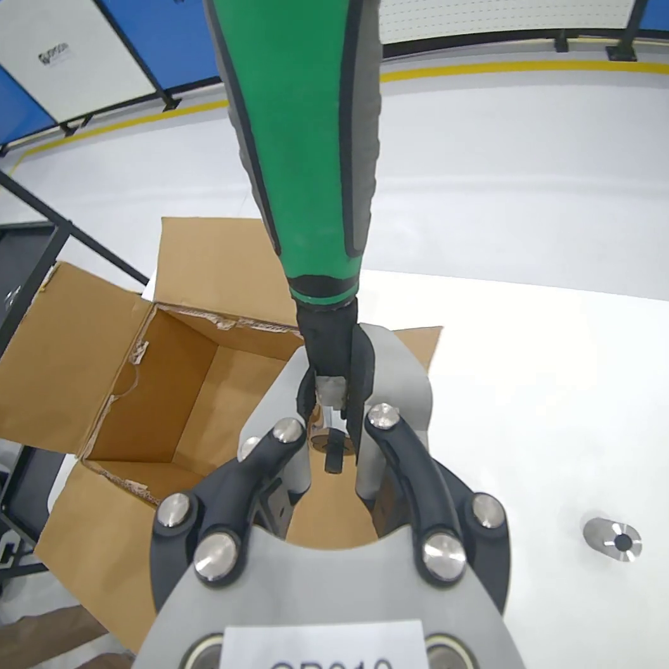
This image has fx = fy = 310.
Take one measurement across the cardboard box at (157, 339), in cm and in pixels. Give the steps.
Physical span ~ 45.4 cm
Edges: (40, 558), (222, 219)
Span in pixels = sqrt((222 - 40)**2 + (558 - 219)**2) = 385 px
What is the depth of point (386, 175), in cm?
152.0
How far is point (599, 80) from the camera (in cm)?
138.4
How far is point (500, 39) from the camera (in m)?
1.56
